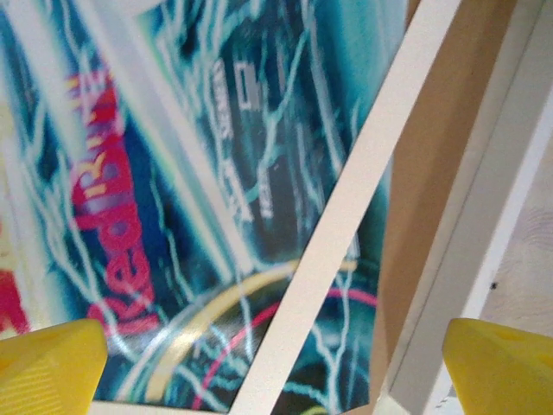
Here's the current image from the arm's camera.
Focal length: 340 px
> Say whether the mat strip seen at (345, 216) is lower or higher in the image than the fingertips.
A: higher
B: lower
A
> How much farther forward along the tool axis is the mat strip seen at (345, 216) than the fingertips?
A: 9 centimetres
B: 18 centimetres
A
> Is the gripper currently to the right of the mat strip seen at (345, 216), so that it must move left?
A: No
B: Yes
A
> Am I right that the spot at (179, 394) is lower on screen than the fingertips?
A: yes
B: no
A
